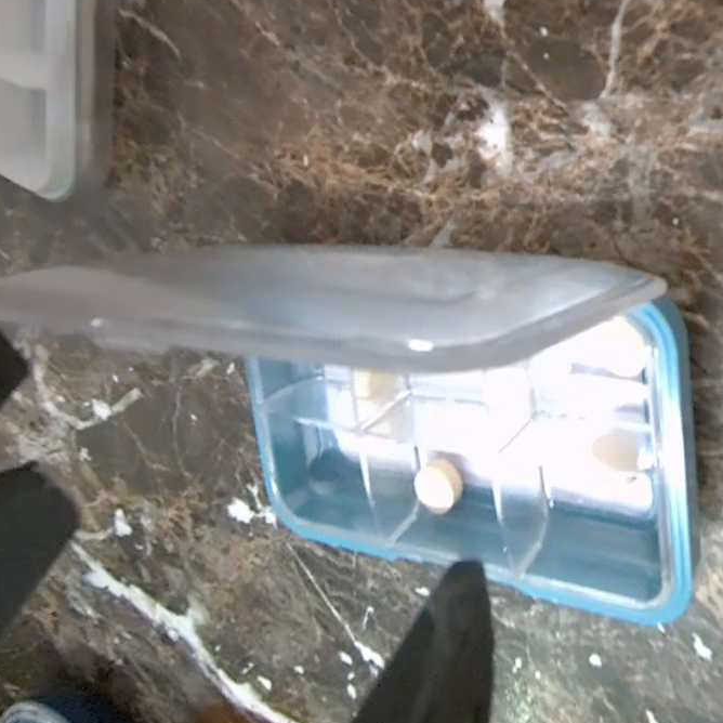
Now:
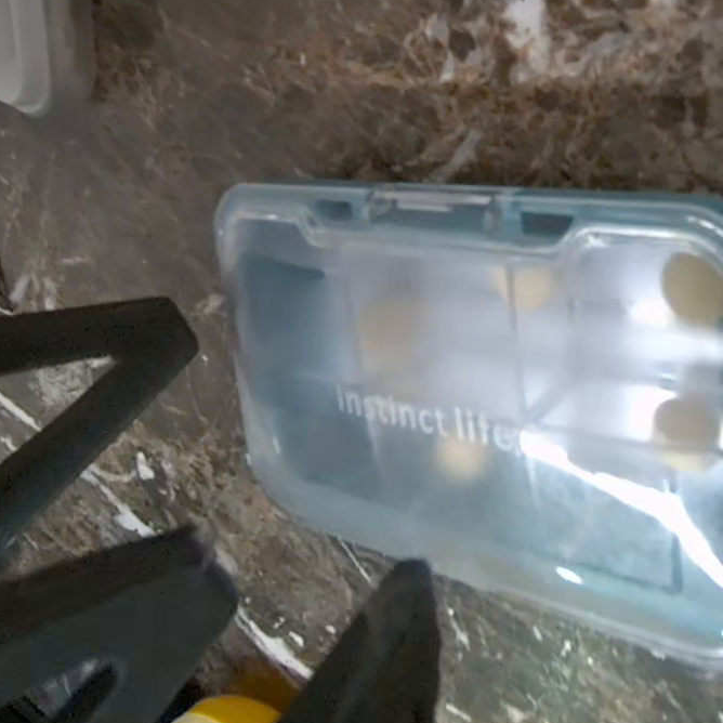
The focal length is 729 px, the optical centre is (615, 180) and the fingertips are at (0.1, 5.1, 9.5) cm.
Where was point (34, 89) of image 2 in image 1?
[58, 178]
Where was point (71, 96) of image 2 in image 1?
[89, 184]
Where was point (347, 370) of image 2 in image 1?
[346, 417]
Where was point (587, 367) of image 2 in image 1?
[539, 411]
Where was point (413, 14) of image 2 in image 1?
[403, 129]
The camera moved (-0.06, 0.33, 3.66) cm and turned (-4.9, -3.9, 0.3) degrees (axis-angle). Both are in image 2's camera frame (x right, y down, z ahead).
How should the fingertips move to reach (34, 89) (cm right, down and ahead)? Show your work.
Same point in image 1: (58, 178)
Lens distortion: small
With the camera's turn undone = (58, 178) rotated by (4.9, 3.9, -0.3) degrees = (131, 120)
Parallax in x = 131 - 34 = 97 px
Pixels from centre = 131 - 615 = -484 px
Depth = (focal length · move right - pixels from centre · move ahead) / parallax = (729 · (-0.06) - (-484) · 3.66) / 97 = (-43.74 - (-1771.44)) / 97 = 1727.7 / 97 = 17.8 cm
Right of the camera ≈ -14.3 cm
Down from the camera ≈ -2.1 cm
Offset = (right, down, depth) - fingertips = (-14.3, -2.1, 17.8) - (0.1, 5.1, 9.5) = (-14.4, -7.2, 8.3) cm
Between the fingers? no
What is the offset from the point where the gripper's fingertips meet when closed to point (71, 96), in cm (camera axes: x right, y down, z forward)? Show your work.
Same point in image 1: (89, 184)
Lens distortion: small
With the camera's turn undone = (89, 184) rotated by (4.9, 3.9, -0.3) degrees = (160, 125)
Parallax in x = 160 - 71 = 89 px
Pixels from centre = 160 - 615 = -455 px
Depth = (focal length · move right - pixels from centre · move ahead) / parallax = (729 · (-0.06) - (-455) · 3.66) / 89 = (-43.74 - (-1665.3)) / 89 = 1621.56 / 89 = 18.2 cm
Right of the camera = (x - centre x) · depth / focal length = (71 - 615) · 18.2 / 729 = -13.6 cm
Down from the camera = (y - centre y) · depth / focal length = (96 - 180) · 18.2 / 729 = -2.1 cm
Offset = (right, down, depth) - fingertips = (-13.6, -2.1, 18.2) - (0.1, 5.1, 9.5) = (-13.7, -7.2, 8.7) cm
Between the fingers? no
